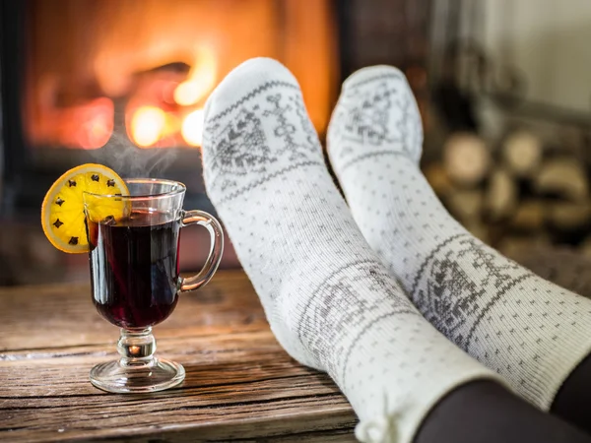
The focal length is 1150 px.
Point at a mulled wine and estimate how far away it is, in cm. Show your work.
Position in the image: (135, 268)
Endpoints: (133, 328), (137, 212)
Apparent span = √((137 - 133)² + (328 - 212)²) = 116 px
True span ≈ 8.0 cm
Depth = focal length × true span / apparent span = 1150 × 8.0 / 116 = 79.3 cm
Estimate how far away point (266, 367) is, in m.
0.851
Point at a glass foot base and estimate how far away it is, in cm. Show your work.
Position in the image: (137, 376)
Endpoints: (91, 378), (184, 374)
Apparent span = √((184 - 91)² + (378 - 374)²) = 93 px
True span ≈ 6.6 cm
Depth = focal length × true span / apparent span = 1150 × 6.6 / 93 = 81.6 cm
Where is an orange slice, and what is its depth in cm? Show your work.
Position in the image: (72, 205)
Endpoints: (48, 239), (111, 169)
Apparent span = √((111 - 48)² + (239 - 169)²) = 94 px
True span ≈ 6.6 cm
Depth = focal length × true span / apparent span = 1150 × 6.6 / 94 = 80.7 cm
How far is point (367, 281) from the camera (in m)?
0.778
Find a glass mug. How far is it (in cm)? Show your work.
Position in the image: (142, 277)
Endpoints: (132, 391), (148, 178)
Apparent span = √((148 - 132)² + (391 - 178)²) = 214 px
True span ≈ 14.8 cm
Depth = focal length × true span / apparent span = 1150 × 14.8 / 214 = 79.5 cm
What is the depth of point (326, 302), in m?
0.788
